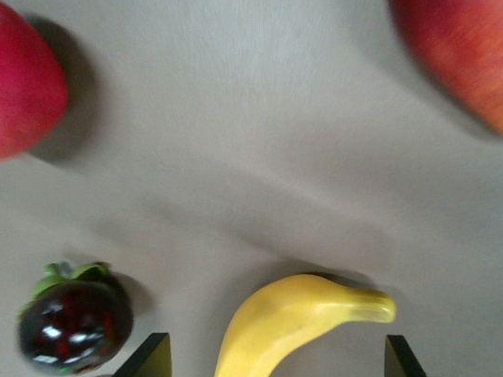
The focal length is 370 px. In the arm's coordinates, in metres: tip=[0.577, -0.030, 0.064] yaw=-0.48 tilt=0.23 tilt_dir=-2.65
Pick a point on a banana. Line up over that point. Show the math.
Banana: at (296, 309)
Spot straight below the gripper: (289, 313)
Error right in the image ≈ 0.004 m
Error up in the image ≈ 0.002 m
Image right, in the arm's axes = (cos(yaw), sin(yaw)) = (cos(-0.48), sin(-0.48)) = (0.887, -0.462)
Image up, in the arm's axes = (-sin(yaw), cos(yaw)) = (0.462, 0.887)
Move = error right × image right + error up × image up = 0.004 × (0.887, -0.462) + 0.002 × (0.462, 0.887) = (0.004, 0.000) m
Goal = tip + move = (0.577, -0.030) + (0.004, 0.000) = (0.581, -0.030) m
Distance to move = √(0.004² + 0.000²) = 0.004 m
Lined up before the move (within 0.02 m)? 0.004 < 0.02, so yes
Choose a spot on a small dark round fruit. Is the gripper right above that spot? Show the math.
Small dark round fruit: at (77, 325)
Spot straight below the gripper: (289, 313)
Error right in the image ≈ -0.120 m
Error up in the image ≈ -0.010 m
Image right, in the arm's axes = (cos(yaw), sin(yaw)) = (cos(-0.48), sin(-0.48)) = (0.887, -0.462)
Image up, in the arm's axes = (-sin(yaw), cos(yaw)) = (0.462, 0.887)
Move = error right × image right + error up × image up = -0.120 × (0.887, -0.462) + (-0.010) × (0.462, 0.887) = (-0.111, 0.047) m
Goal = tip + move = (0.577, -0.030) + (-0.111, 0.047) = (0.466, 0.017) m
Distance to move = √((-0.111)² + 0.047²) = 0.121 m
Lined up (within 0.02 m)? 0.121 ≥ 0.02, so no
